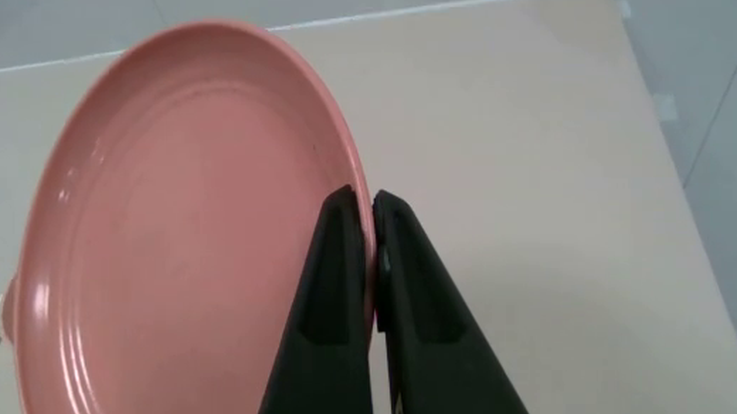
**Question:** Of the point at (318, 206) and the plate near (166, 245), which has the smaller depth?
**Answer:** the point at (318, 206)

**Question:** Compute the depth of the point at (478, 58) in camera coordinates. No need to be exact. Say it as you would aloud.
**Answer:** fifty-one centimetres

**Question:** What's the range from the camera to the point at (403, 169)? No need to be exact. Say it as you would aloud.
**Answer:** forty-two centimetres

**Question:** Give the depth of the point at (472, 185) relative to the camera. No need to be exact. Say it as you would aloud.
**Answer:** thirty-nine centimetres

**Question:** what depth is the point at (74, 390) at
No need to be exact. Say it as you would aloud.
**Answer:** sixteen centimetres

